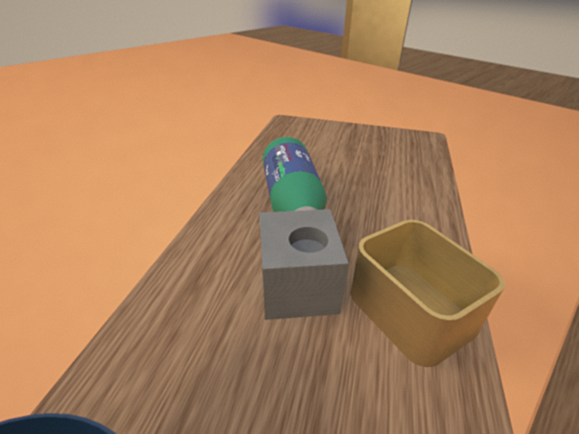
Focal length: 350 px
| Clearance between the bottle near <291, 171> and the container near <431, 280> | 4.8 centimeters |
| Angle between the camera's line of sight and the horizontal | 37 degrees |
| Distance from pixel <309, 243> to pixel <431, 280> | 10.8 centimeters |
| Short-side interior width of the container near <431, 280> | 6.2 centimeters |
